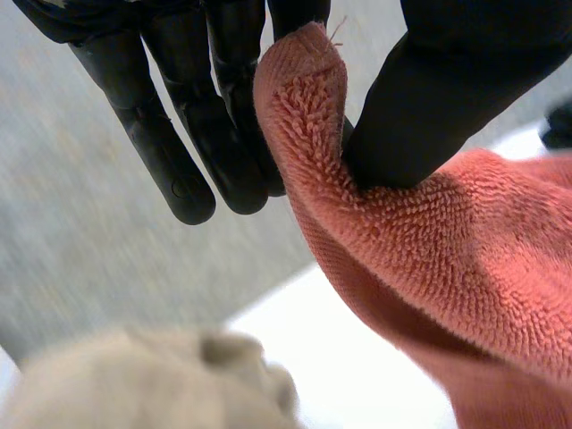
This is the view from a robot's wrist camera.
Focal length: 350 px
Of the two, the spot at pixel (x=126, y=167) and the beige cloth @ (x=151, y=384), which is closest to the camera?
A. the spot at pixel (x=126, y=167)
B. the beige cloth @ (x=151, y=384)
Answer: B
